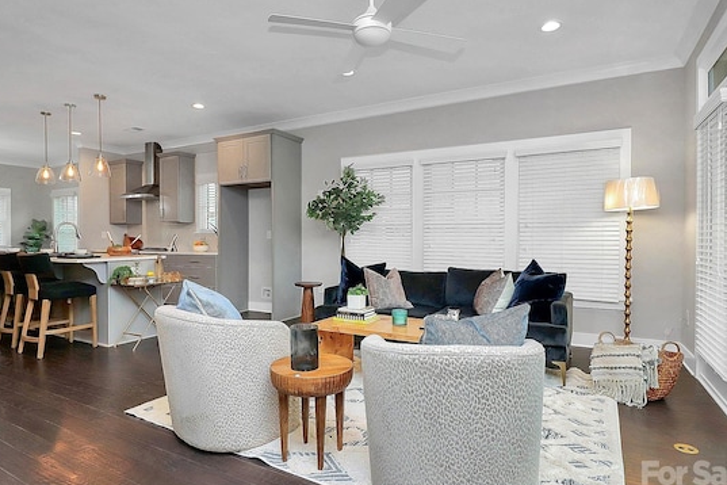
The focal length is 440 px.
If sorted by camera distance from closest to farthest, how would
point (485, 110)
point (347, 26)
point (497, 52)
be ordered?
1. point (347, 26)
2. point (497, 52)
3. point (485, 110)

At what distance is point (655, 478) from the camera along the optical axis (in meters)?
2.16

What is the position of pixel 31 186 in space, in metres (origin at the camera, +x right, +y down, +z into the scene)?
(-7.32, -1.24, 9.58)

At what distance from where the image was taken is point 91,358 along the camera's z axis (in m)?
4.18

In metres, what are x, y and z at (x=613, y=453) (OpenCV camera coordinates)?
(1.33, 1.12, 2.39)

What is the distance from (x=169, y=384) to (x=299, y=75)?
3364mm

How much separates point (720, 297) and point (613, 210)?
1368 millimetres

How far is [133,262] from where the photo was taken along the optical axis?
4983 mm

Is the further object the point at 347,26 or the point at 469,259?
the point at 469,259

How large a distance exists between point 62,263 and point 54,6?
9.65 ft

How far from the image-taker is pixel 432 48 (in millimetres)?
4021

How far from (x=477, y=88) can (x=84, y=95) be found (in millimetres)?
4527

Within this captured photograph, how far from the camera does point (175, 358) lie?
232cm

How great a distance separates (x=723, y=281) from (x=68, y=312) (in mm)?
6159

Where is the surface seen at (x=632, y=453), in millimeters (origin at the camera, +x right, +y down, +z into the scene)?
(1440, 1128, 2412)

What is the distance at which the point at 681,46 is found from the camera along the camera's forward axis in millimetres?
4014

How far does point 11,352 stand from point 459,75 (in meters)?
5.39

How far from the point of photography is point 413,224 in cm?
554

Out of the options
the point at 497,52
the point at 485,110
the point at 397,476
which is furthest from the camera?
the point at 485,110

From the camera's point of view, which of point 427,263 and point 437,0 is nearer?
point 437,0

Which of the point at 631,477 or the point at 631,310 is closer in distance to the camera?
the point at 631,477

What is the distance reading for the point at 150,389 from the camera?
3351mm

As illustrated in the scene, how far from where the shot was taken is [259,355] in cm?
233
